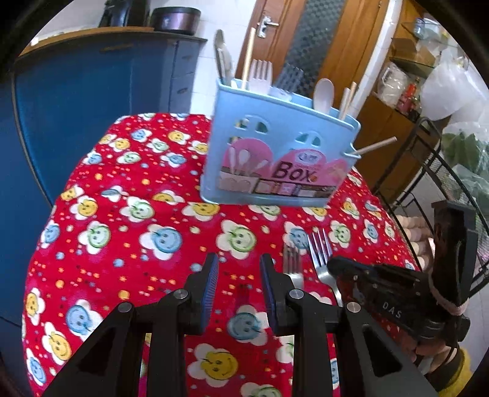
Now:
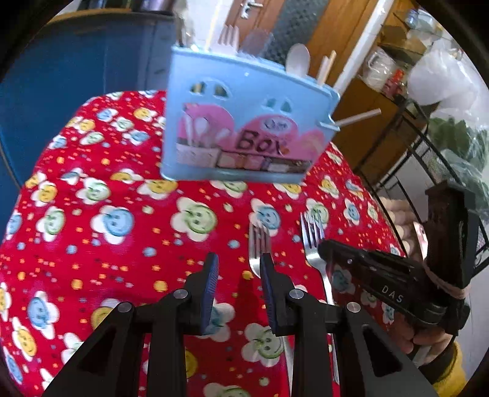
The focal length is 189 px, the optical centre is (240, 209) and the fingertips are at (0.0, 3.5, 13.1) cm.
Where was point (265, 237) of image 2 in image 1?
[296, 256]
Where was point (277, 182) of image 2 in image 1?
[305, 206]
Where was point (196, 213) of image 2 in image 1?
[238, 234]
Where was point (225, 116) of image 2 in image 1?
[265, 149]
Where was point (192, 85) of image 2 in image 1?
[236, 121]
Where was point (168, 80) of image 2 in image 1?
[214, 114]
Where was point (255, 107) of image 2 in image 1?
[290, 141]
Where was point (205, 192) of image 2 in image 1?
[245, 215]
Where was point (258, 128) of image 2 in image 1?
[293, 160]
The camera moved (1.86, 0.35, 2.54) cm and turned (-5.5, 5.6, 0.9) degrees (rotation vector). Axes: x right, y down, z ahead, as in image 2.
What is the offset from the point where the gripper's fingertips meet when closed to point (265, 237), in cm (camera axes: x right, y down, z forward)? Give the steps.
Same point in image 1: (296, 256)
Lens distortion: too large to triangulate
Depth ~ 18.2 cm
Right of the camera = (x - centre x) * depth / focal length = (265 - 240) * 18.2 / 189 = 2.4 cm
Down from the camera = (y - centre y) * depth / focal length = (237 - 209) * 18.2 / 189 = 2.7 cm
Offset = (right, down, depth) - fingertips = (2.4, 2.7, 18.2) - (0.0, 3.5, 13.1) = (2.4, -0.8, 5.1) cm
Would closing now pinch that exact spot? no
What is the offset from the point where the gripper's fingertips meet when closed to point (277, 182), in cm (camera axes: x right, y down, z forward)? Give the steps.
Same point in image 1: (305, 206)
Lens distortion: small
Corrected for the turn = (305, 206) rotated by (5.5, -5.6, -0.9) degrees = (285, 187)
Shift in x = 285 - 277 = 8 px, too small to triangulate
Depth ~ 23.4 cm
Right of the camera = (x - centre x) * depth / focal length = (277 - 240) * 23.4 / 189 = 4.6 cm
Down from the camera = (y - centre y) * depth / focal length = (182 - 209) * 23.4 / 189 = -3.3 cm
Offset = (right, down, depth) - fingertips = (4.6, -3.3, 23.4) - (0.0, 3.5, 13.1) = (4.6, -6.8, 10.3) cm
Would closing now pinch that exact spot? no
